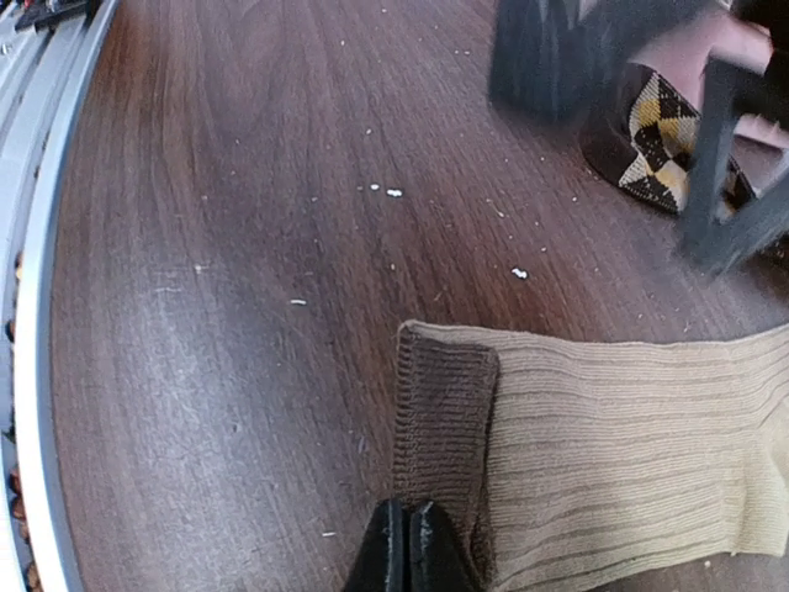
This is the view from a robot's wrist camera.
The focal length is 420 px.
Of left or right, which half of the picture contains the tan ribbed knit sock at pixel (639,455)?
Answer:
Right.
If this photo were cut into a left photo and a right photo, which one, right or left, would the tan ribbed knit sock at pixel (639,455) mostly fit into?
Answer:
Right.
